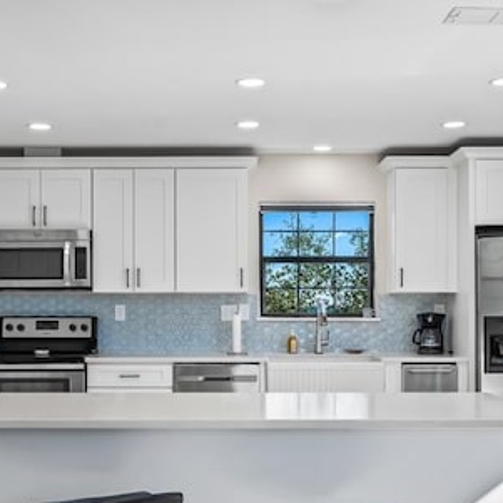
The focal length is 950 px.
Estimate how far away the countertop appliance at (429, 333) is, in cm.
677.0
